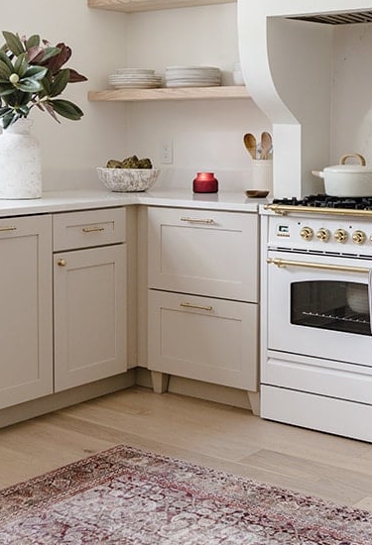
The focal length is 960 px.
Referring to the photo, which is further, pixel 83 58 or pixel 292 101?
pixel 83 58

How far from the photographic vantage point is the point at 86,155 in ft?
15.0

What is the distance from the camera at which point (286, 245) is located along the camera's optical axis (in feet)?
11.7

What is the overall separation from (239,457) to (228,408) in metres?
0.57

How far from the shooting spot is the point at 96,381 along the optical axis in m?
3.98

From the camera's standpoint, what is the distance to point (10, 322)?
11.6 ft

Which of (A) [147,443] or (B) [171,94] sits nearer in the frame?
(A) [147,443]

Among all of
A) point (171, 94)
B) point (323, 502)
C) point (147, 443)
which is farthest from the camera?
point (171, 94)

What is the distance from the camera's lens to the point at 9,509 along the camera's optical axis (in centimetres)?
288

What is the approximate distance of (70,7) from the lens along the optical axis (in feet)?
14.5

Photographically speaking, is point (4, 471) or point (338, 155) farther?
point (338, 155)

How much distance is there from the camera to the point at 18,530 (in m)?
2.74

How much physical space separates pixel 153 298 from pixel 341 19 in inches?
54.2

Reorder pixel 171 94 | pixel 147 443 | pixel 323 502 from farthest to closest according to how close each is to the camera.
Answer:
pixel 171 94
pixel 147 443
pixel 323 502

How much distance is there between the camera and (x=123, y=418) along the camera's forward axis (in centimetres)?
377

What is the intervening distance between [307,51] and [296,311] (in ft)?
3.34

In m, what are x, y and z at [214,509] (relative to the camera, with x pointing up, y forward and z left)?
(-0.70, 2.87, -0.09)

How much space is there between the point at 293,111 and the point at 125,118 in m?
1.36

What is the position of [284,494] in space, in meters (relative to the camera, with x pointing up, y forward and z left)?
(-0.68, 2.98, -0.30)

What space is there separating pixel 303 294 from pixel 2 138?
1.35 metres

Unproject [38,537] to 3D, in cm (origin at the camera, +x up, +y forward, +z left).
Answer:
(-73, 269, 41)

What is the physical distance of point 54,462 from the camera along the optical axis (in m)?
3.29

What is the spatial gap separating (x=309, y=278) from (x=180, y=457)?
2.62 ft
